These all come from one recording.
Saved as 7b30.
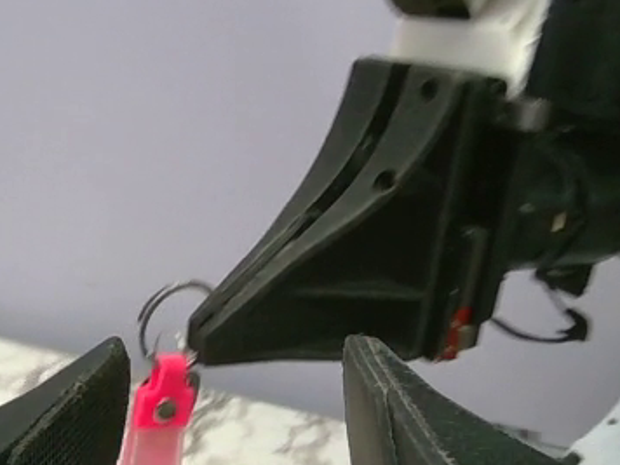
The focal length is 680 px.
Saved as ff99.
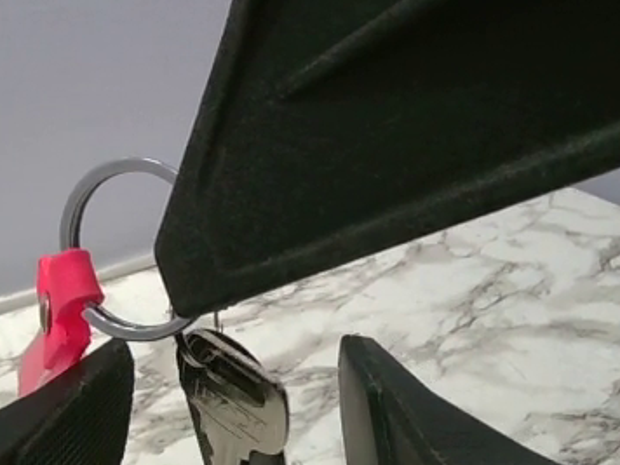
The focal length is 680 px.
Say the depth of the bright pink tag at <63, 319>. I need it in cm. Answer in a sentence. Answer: It's roughly 12 cm from the lens.
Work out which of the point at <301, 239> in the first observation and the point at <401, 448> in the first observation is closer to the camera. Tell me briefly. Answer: The point at <401, 448> in the first observation.
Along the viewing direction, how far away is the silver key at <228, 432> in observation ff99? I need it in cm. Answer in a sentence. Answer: It's roughly 13 cm from the lens.
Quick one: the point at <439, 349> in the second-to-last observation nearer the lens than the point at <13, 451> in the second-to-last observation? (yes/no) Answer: No.
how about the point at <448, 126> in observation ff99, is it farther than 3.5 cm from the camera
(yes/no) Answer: Yes.
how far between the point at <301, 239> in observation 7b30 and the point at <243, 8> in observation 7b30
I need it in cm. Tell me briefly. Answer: Approximately 56 cm.
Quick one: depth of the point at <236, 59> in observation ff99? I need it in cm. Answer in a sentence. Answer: The camera is 9 cm from the point at <236, 59> in observation ff99.
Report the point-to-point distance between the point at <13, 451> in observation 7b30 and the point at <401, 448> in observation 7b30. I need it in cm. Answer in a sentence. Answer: My estimate is 5 cm.
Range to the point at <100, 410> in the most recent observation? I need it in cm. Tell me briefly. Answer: Approximately 11 cm.
